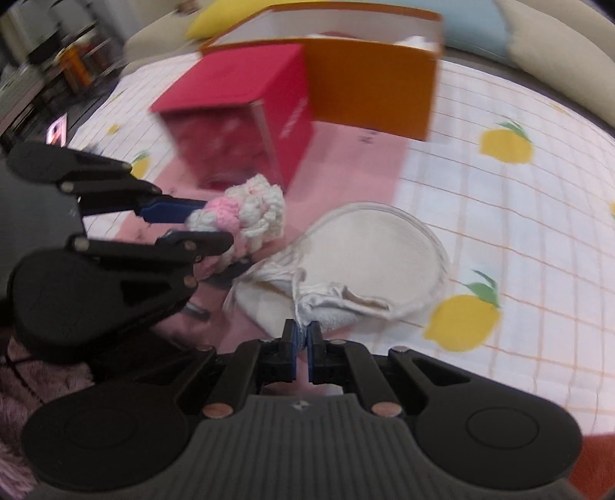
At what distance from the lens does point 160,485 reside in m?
0.03

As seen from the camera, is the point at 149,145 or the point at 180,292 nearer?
the point at 180,292

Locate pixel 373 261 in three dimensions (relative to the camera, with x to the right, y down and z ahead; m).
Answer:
(0.056, 0.002, 0.229)

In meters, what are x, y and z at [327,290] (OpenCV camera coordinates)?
(0.013, 0.017, 0.158)

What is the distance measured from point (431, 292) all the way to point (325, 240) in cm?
9.7

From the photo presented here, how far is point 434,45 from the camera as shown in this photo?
236 millimetres

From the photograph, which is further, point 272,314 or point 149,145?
point 149,145

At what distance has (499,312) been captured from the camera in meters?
0.20

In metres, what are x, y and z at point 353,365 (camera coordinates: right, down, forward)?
(0.014, 0.031, 0.079)

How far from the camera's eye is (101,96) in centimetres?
171.6

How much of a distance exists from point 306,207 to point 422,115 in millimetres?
162

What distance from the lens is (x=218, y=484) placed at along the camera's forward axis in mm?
35

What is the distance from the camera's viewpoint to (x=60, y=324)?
0.228 ft

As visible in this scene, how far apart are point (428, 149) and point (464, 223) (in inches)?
4.02

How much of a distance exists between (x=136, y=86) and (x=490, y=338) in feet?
2.73

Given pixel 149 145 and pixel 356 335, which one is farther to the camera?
pixel 149 145

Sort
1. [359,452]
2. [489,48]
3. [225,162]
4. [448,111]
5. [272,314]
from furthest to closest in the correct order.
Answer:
[489,48] > [448,111] > [225,162] > [272,314] > [359,452]

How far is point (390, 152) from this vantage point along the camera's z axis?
29.2cm

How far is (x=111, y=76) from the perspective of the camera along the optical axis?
1.67m

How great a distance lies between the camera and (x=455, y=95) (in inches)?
13.21

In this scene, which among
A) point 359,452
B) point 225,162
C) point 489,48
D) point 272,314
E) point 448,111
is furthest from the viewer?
point 489,48

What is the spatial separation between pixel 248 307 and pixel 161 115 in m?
0.19

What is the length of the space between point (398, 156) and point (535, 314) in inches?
8.35
